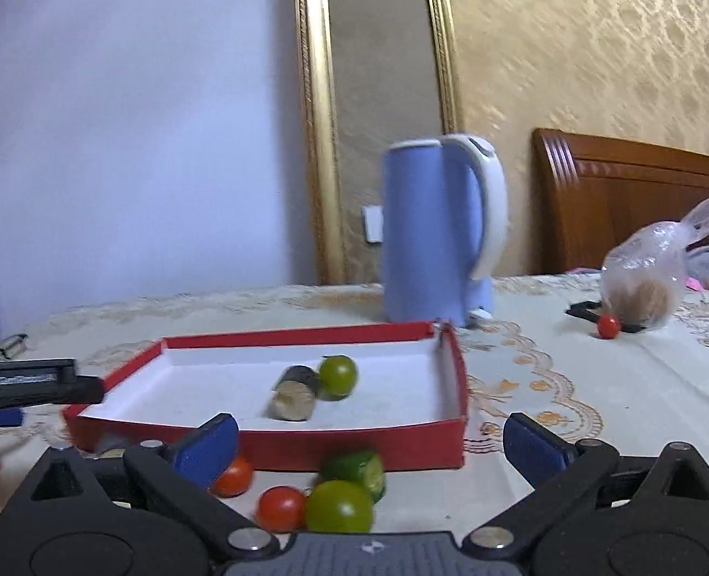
Q1. What's the distance to the surface at column 230, row 269 from the camera position?
A1. 112.1 centimeters

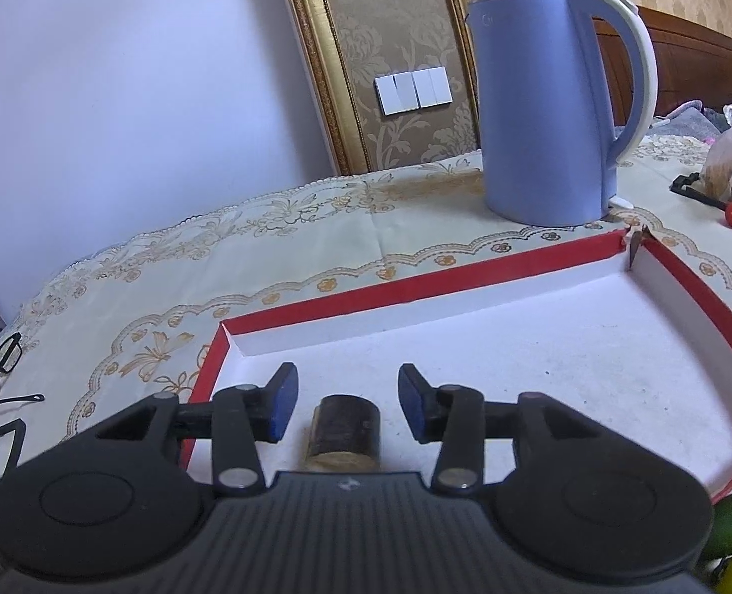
Q2. What's the distance to the surface at column 177, row 18 from the camera position?
A2. 60.6 centimeters

